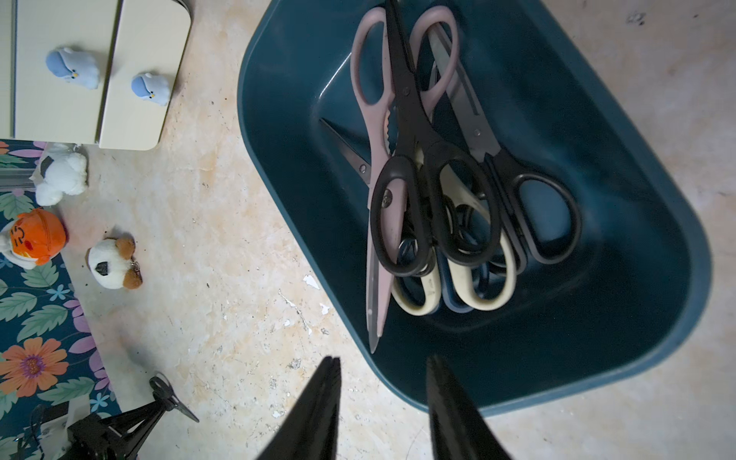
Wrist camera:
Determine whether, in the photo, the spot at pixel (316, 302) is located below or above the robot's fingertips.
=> The spot at pixel (316, 302) appears above the robot's fingertips in the photo.
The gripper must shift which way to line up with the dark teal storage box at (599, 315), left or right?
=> The dark teal storage box at (599, 315)? right.
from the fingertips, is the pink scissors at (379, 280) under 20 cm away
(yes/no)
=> Yes.
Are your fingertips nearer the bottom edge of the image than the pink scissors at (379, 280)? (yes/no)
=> Yes.
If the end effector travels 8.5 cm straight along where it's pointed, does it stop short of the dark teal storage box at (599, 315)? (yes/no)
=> No.
